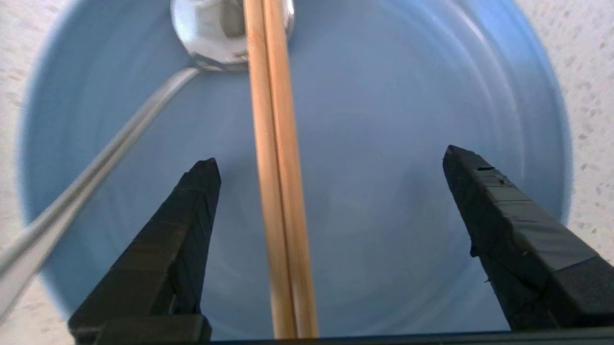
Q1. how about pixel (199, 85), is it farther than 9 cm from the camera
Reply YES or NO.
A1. YES

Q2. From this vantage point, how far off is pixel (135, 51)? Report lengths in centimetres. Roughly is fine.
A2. Approximately 15 cm.

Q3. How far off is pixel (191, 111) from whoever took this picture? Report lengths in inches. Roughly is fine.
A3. 6 in, roughly.

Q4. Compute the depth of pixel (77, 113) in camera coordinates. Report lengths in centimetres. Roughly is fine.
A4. Its depth is about 15 cm.

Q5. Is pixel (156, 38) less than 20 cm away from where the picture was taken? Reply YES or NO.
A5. YES

